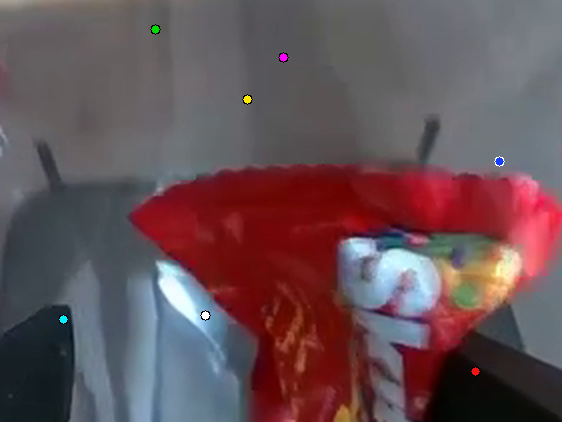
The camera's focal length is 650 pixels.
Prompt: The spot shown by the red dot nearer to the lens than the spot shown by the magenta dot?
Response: yes

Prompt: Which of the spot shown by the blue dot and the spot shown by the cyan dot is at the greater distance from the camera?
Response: the spot shown by the blue dot

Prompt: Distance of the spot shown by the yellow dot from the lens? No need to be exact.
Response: roughly 0.23m

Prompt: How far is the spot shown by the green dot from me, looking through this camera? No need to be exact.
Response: roughly 0.20m

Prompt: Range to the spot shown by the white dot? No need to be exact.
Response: roughly 0.22m

